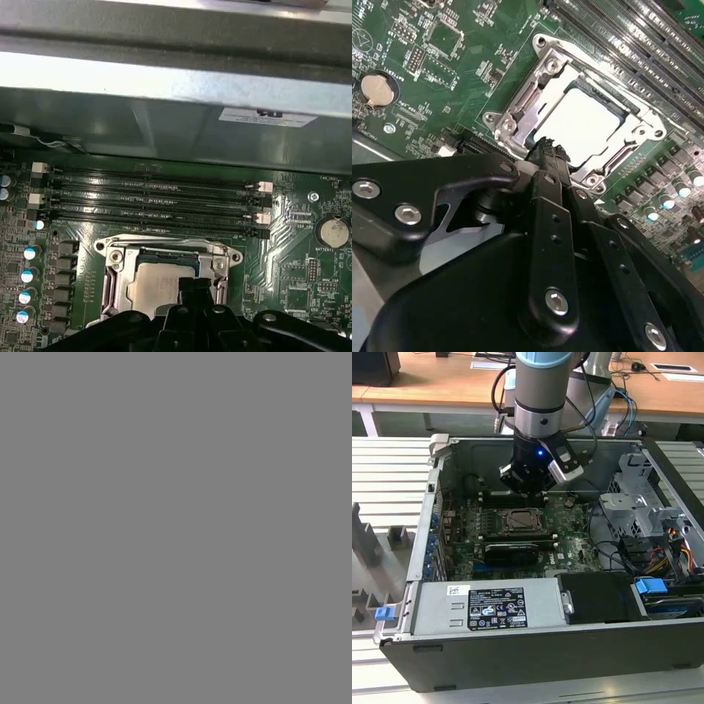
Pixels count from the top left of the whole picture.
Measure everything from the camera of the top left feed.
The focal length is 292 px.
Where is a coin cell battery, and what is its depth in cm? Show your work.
Position in the image: (331, 232)
Endpoints: (319, 220), (346, 243)
Apparent size = sqrt((346 - 319)^2 + (243 - 220)^2) = 35 px
True size ≈ 2.3 cm
Depth = focal length * true size / apparent size = 292 * 2.3 / 35 = 19.2 cm
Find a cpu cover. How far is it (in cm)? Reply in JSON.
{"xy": [166, 253], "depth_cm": 19.7}
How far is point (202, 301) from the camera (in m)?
0.128
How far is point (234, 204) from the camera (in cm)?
20.2
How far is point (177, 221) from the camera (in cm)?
20.1
